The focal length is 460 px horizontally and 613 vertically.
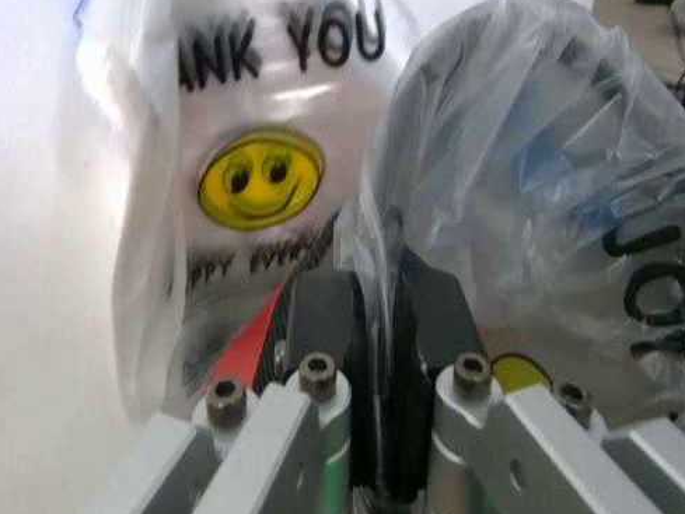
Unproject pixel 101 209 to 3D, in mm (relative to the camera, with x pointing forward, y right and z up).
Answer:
(367, -199, 29)

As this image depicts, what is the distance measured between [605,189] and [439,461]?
0.14 m

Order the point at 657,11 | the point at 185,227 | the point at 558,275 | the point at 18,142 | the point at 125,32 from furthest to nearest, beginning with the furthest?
the point at 657,11
the point at 185,227
the point at 18,142
the point at 125,32
the point at 558,275

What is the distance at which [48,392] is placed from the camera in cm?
38.7

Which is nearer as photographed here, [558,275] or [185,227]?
[558,275]

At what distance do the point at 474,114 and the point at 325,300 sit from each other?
0.247ft

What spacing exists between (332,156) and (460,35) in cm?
26.8

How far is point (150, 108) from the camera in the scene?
0.27m

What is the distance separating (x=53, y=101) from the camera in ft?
1.07

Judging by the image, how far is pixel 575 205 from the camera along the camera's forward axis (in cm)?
18.7

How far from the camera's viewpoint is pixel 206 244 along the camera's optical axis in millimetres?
408

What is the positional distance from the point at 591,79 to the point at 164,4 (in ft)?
0.79

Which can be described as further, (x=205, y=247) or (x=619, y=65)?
(x=205, y=247)

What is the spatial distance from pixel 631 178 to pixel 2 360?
0.44 m

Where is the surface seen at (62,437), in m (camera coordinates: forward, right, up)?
(0.405, -0.258, -0.125)

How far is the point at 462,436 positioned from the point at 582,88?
0.13 m

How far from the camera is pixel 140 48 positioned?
0.27 m

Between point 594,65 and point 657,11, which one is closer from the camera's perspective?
point 594,65

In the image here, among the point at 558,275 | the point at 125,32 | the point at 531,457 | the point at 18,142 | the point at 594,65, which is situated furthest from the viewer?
the point at 18,142

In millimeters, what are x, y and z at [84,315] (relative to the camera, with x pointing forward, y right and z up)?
(384, -224, -38)

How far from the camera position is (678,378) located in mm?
204

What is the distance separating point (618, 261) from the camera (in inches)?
7.79

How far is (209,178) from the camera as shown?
0.39 m
